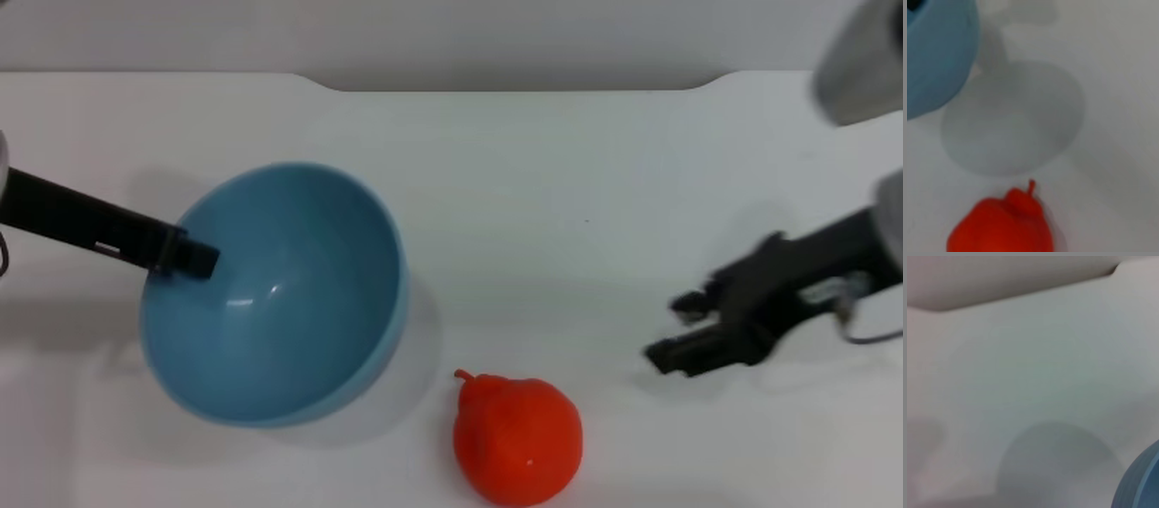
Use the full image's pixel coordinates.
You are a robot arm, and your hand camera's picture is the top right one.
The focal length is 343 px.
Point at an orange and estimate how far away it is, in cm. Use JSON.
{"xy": [1001, 239], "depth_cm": 24.2}
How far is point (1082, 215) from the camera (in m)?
0.290
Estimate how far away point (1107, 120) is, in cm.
33.1
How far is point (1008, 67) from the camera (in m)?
0.400
